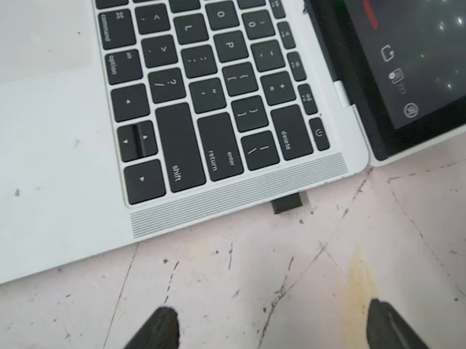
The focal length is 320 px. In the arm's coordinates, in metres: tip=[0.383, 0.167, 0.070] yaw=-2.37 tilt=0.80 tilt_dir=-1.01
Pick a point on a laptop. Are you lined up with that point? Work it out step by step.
Laptop: pixel (166, 43)
Going straight down, the gripper lands at: (247, 297)
Gap right in the image ≈ -0.048 m
Gap up in the image ≈ 0.117 m
Image right, in the arm's axes = (cos(yaw), sin(yaw)) = (cos(-2.37), sin(-2.37)) = (-0.717, -0.697)
Image up, in the arm's axes = (-sin(yaw), cos(yaw)) = (0.697, -0.717)
Move = gap right × image right + gap up × image up = -0.048 × (-0.717, -0.697) + 0.117 × (0.697, -0.717) = (0.116, -0.050) m
New position = tip + move = (0.383, 0.167) + (0.116, -0.050) = (0.499, 0.117) m
Distance to move = √(0.116² + (-0.050)²) = 0.126 m
Lined up (within 0.02 m)? 0.126 ≥ 0.02, so no
